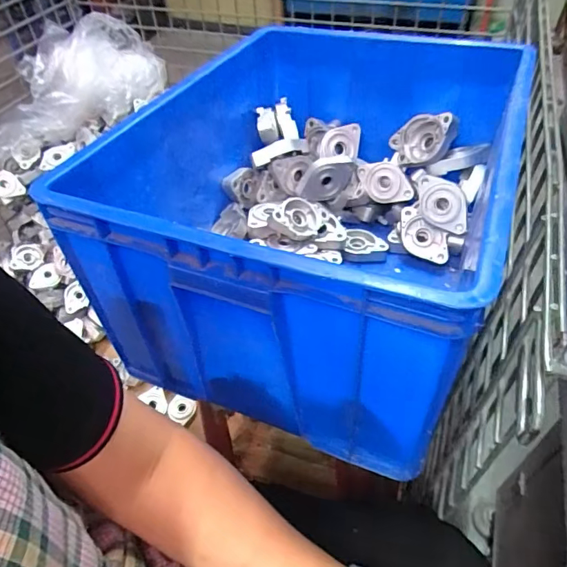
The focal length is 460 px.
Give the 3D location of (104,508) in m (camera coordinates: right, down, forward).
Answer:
(-0.136, 0.170, 0.350)

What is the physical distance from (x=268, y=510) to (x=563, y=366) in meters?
0.256

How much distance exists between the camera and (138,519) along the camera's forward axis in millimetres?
355

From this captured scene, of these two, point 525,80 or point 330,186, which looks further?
point 330,186

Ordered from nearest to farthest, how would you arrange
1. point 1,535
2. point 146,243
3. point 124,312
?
1. point 1,535
2. point 146,243
3. point 124,312

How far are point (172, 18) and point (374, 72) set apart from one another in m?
0.745

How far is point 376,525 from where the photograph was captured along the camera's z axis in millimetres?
471

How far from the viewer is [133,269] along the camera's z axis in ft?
1.448

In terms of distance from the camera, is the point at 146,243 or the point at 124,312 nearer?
the point at 146,243

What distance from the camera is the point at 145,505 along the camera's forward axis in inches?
13.86

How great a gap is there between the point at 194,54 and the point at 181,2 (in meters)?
0.125

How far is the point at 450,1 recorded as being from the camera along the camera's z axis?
108.2 cm

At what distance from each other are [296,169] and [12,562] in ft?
2.146

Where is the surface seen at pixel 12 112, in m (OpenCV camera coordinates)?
(-0.649, -0.411, 1.106)

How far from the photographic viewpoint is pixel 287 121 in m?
0.752

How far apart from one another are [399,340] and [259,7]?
3.519 ft

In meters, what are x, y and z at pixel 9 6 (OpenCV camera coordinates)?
(-0.678, -0.685, 1.142)

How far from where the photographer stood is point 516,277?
0.431 m

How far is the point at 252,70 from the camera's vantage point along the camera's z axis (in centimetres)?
71.4

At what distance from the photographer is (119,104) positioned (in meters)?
1.189

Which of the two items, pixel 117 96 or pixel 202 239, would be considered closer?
pixel 202 239

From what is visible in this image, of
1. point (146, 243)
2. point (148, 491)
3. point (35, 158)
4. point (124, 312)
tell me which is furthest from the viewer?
point (35, 158)

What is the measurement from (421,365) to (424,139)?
47.4cm
